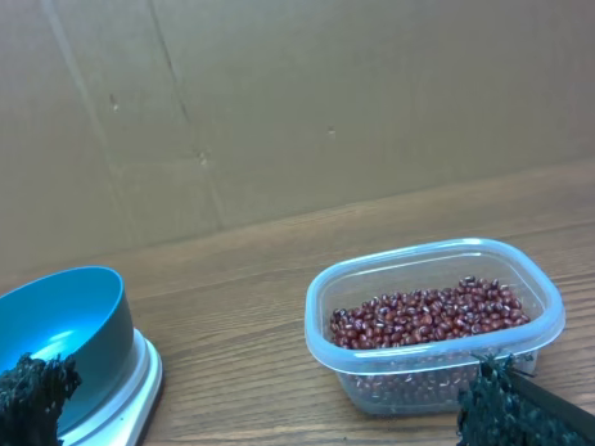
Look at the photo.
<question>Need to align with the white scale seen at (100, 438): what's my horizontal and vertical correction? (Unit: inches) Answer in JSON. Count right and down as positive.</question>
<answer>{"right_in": -5.0, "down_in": 7.8}</answer>
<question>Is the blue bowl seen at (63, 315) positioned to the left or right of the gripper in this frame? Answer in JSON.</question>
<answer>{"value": "left"}</answer>
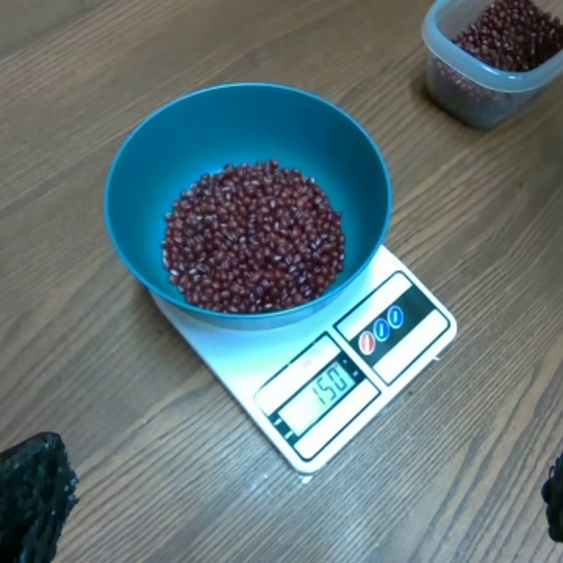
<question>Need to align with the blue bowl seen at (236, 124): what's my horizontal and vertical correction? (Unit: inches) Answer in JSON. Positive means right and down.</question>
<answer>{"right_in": -2.3, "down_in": -0.6}</answer>
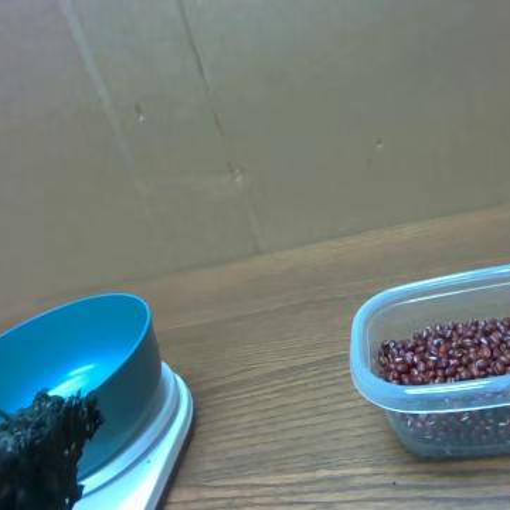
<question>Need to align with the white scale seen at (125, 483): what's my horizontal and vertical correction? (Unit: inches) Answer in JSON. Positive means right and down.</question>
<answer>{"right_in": -5.0, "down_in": 7.8}</answer>
